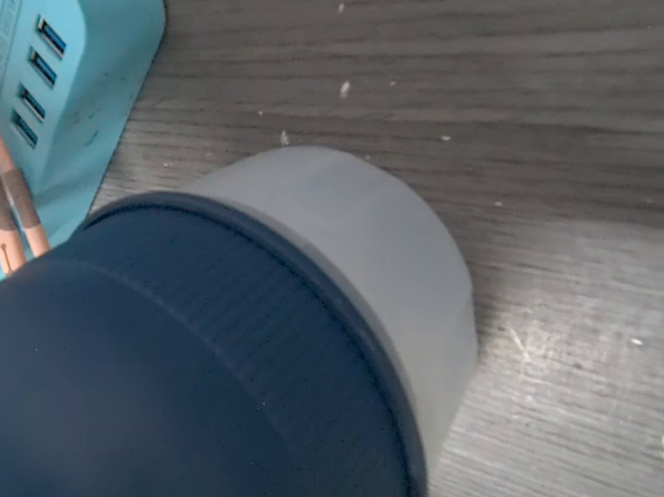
Between pixel <184, 94> and pixel <380, 17>, which is further from where the shot was taken?
Pixel <184, 94>, I'd say.
What distance separates pixel <165, 295> from pixel <519, 127>?
Roughly 8.8 centimeters.
Measure pixel <593, 145> to pixel <380, 17>, straight line.
It's about 5.1 centimeters.
Answer this for the image: pixel <519, 127> closer to the camera than pixel <165, 295>? Yes or no?
no
